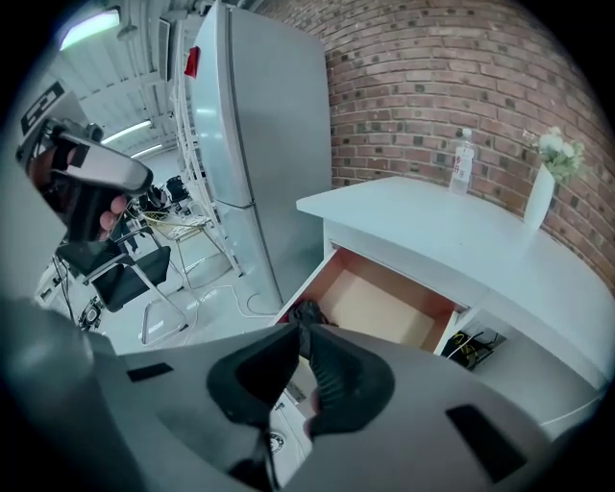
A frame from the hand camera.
The grey refrigerator near (260, 145) appears at a camera distance of 0.419 m.
distance from point (413, 154) to the grey refrigerator near (260, 145) is roughly 0.601 m
Of point (349, 179) and point (377, 167), nearest the camera position is point (377, 167).
The distance from point (352, 180) to point (349, 179) is 0.019 m.
The camera's distance to point (398, 234) comes out to 0.164 m.
